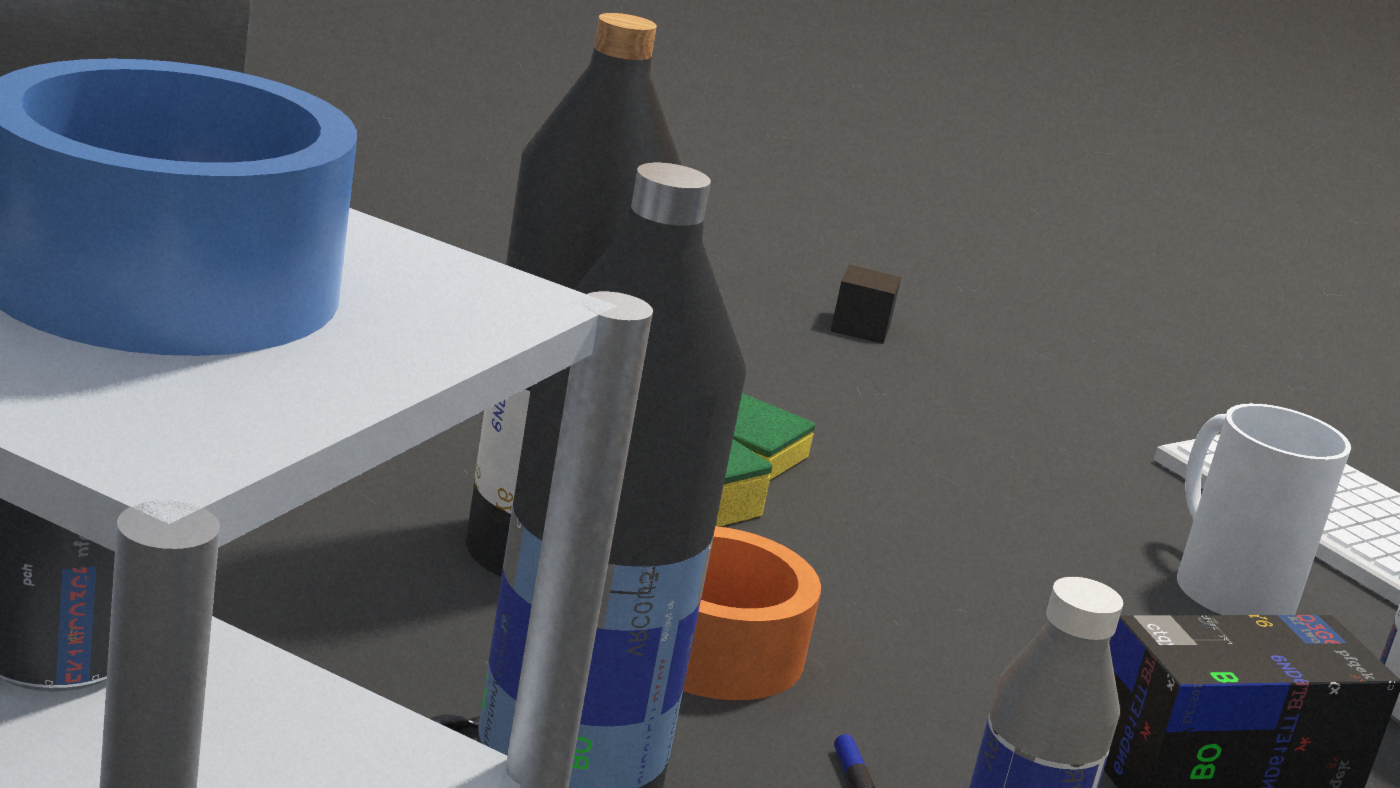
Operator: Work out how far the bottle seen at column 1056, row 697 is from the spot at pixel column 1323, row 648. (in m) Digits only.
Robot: 0.26
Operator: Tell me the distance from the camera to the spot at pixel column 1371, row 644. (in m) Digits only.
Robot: 1.23
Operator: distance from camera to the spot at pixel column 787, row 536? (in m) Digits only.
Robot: 1.23
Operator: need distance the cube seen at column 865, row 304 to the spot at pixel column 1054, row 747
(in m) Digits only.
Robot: 0.72
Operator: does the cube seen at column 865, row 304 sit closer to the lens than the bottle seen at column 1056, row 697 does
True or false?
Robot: False.
